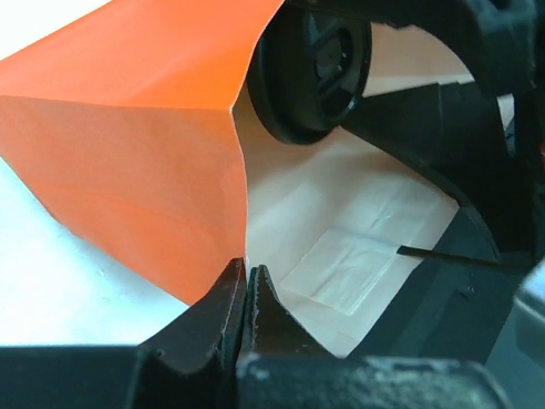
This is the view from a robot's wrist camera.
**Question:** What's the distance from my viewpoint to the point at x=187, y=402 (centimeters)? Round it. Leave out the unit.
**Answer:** 5

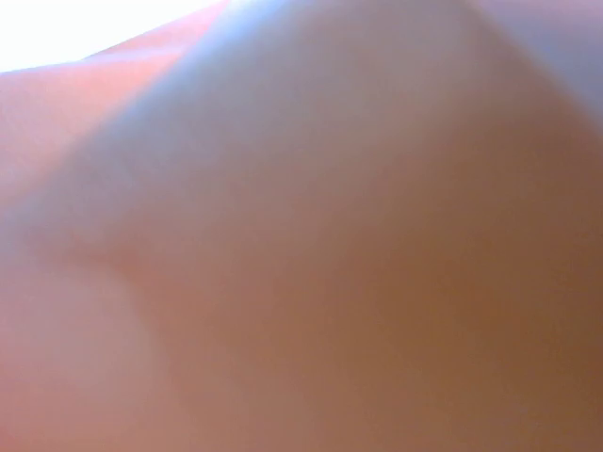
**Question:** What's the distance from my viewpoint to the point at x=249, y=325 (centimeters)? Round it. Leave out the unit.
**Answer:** 8

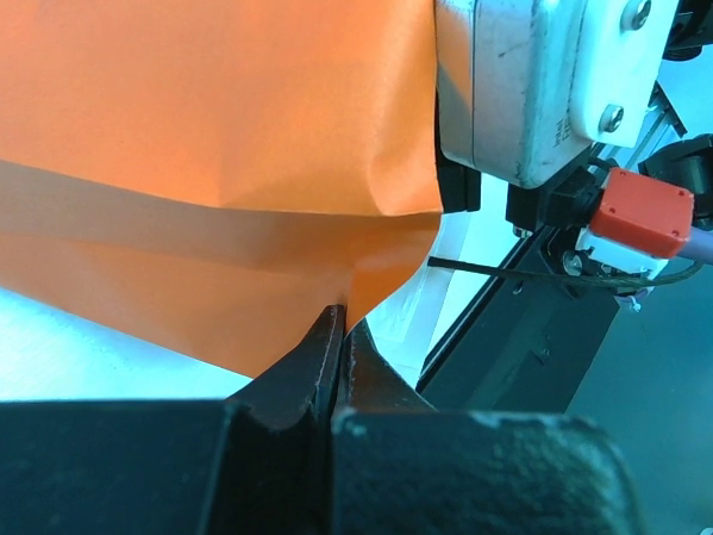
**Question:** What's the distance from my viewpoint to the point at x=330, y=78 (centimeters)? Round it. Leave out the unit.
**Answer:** 10

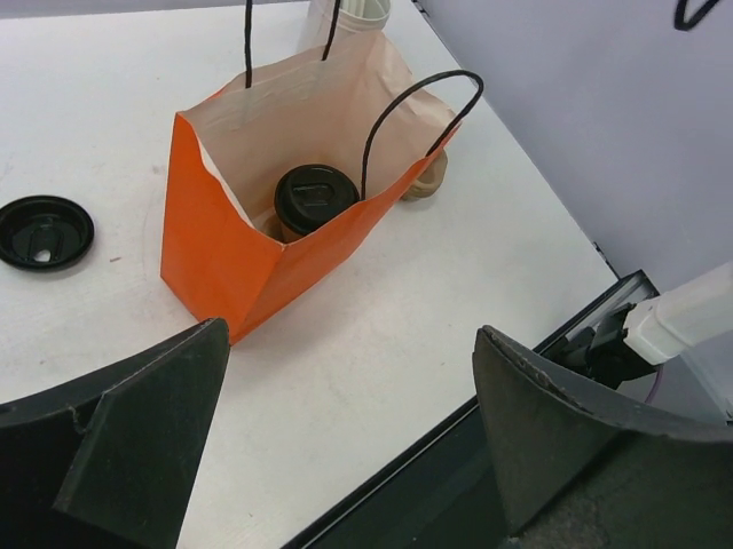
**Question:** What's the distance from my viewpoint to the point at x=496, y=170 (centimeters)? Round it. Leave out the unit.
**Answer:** 79

